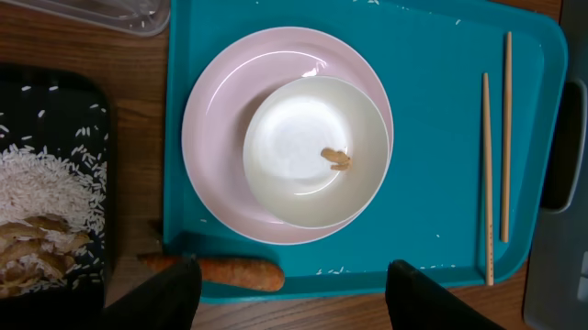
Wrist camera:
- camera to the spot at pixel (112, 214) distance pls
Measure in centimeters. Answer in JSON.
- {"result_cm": 24.8}
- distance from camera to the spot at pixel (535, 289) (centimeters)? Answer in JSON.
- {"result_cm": 38.0}
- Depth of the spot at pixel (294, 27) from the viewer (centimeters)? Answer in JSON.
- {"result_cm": 26.2}
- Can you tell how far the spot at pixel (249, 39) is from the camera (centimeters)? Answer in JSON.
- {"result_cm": 23.2}
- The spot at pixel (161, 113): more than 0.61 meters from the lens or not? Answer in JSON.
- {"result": false}
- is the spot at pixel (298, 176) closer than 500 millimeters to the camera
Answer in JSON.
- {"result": true}
